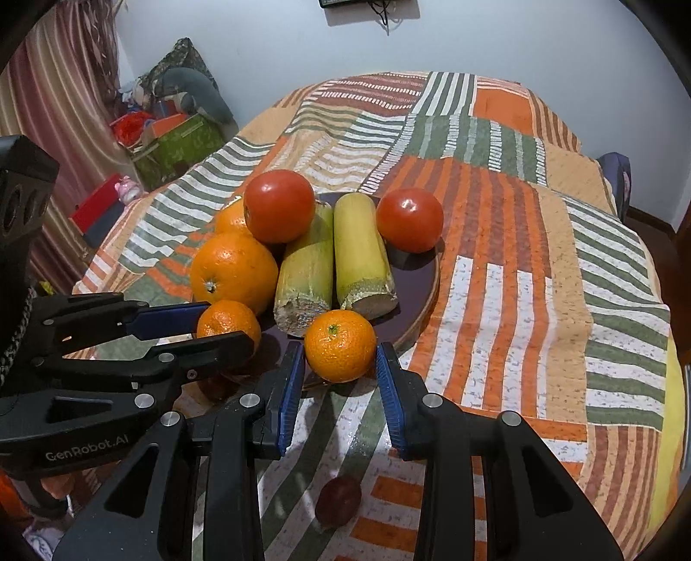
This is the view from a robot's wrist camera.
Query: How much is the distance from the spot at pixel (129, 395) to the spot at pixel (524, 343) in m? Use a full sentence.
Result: The Euclidean distance from the spot at pixel (129, 395) to the spot at pixel (524, 343) measures 0.195 m.
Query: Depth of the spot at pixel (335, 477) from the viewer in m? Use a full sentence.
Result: The spot at pixel (335, 477) has a depth from the camera of 0.108 m.
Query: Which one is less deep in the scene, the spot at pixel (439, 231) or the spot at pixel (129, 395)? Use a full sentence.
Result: Of the spot at pixel (129, 395) and the spot at pixel (439, 231), the one nearer the lens is the spot at pixel (129, 395).
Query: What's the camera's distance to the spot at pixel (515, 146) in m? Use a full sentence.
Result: The distance between the lens and the spot at pixel (515, 146) is 0.266 m.
